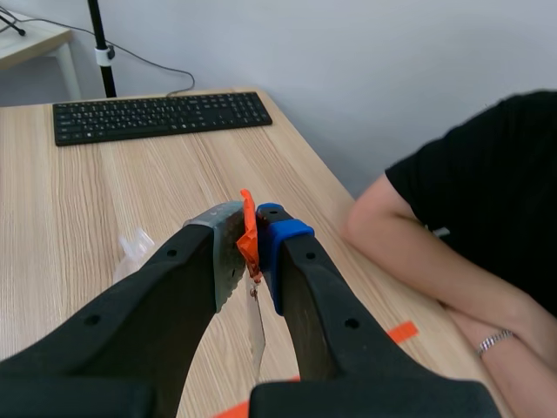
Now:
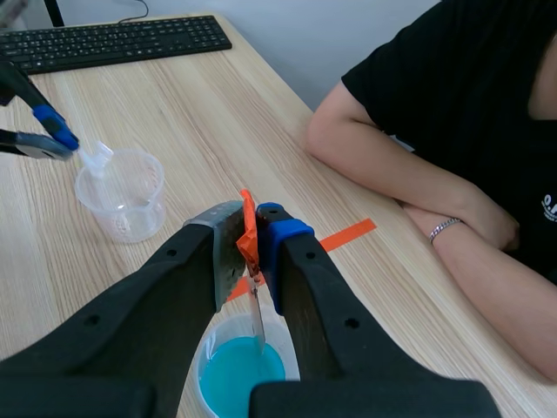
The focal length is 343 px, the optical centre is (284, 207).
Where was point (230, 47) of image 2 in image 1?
[270, 123]
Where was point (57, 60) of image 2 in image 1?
[107, 131]
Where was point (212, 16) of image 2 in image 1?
[255, 93]
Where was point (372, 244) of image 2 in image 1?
[414, 352]
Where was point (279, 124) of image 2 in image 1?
[317, 208]
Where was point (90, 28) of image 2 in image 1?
[141, 101]
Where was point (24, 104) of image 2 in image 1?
[70, 174]
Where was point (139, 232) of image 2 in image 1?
hidden
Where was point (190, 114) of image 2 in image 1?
[228, 192]
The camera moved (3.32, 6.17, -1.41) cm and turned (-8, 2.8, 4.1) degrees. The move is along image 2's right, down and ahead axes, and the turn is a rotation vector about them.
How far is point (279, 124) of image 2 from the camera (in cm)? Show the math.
Same point in image 1: (317, 208)
Lens distortion: small
Corrected for the turn = (317, 208) rotated by (8, -2.8, -4.1) degrees = (299, 158)
Parallax in y = 158 - 124 = 34 px
Pixels from centre = 158 - 207 = -49 px
Depth = (focal length * move down - pixels from centre * move ahead) / parallax = (343 * 6.17 - (-49) * (-1.41)) / 34 = (2116.31 - 69.09) / 34 = 2047.22 / 34 = 60.2 cm
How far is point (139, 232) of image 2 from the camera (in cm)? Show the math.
Same point in image 1: hidden, so can't triangulate
Depth by eye ~ 41.1 cm
